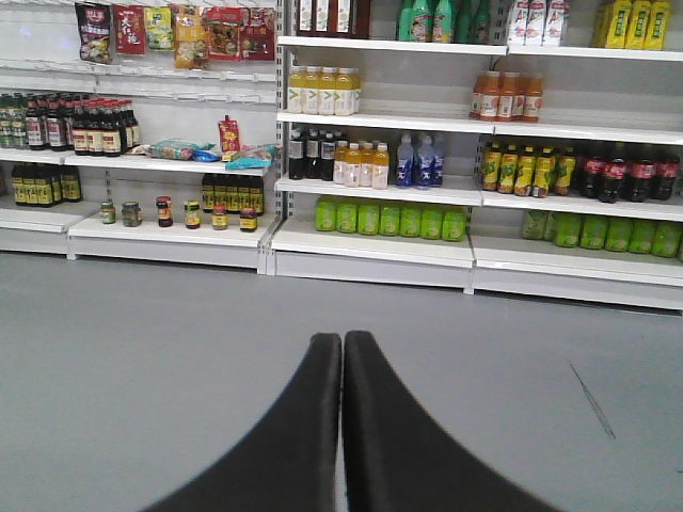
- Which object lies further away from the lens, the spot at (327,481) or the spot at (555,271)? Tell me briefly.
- The spot at (555,271) is the farther one.
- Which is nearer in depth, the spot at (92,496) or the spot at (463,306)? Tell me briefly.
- Closer: the spot at (92,496)
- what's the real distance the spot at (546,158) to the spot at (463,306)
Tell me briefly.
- Just about 0.69 m.
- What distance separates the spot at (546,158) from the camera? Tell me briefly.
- It's about 2.14 m away.
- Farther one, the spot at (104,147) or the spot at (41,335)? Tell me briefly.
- That would be the spot at (104,147).
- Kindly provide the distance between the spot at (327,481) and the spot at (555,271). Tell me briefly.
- Roughly 2.29 m.
